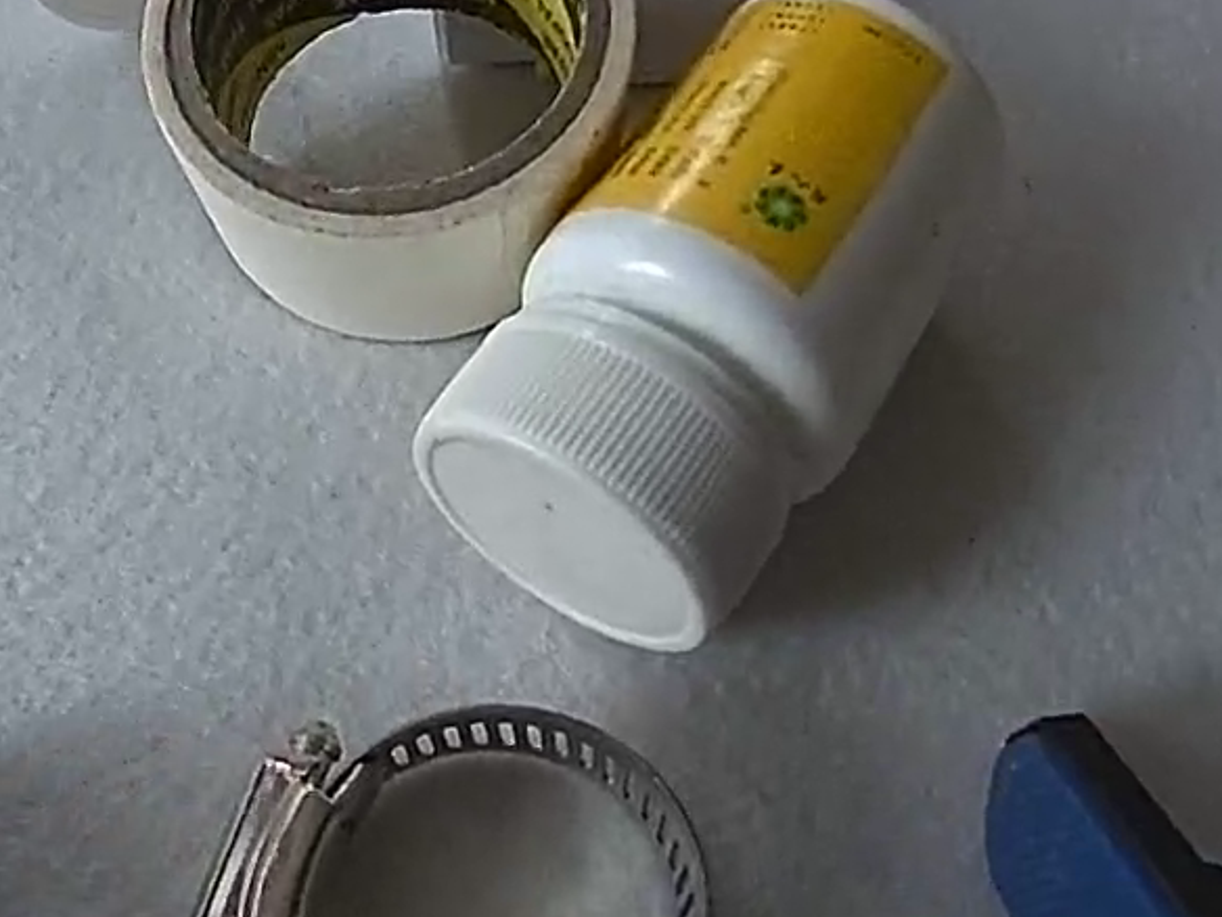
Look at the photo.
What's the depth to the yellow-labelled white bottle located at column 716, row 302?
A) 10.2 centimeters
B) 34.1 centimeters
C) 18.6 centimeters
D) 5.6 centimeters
A)
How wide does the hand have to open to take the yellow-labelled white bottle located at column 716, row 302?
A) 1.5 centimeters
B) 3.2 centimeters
B)
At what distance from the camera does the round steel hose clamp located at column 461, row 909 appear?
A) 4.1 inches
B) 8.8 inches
A)
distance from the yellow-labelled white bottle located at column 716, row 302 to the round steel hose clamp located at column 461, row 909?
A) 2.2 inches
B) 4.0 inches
A)
